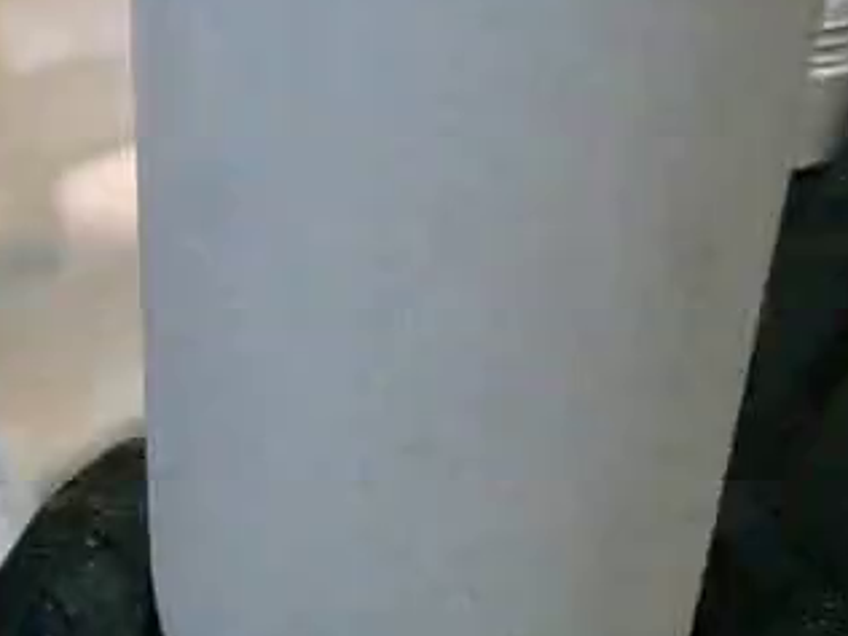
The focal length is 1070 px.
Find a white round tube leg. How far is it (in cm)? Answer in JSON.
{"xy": [479, 6], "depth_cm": 4.5}
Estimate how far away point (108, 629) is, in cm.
6.6
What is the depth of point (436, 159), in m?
0.047
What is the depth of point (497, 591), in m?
0.056
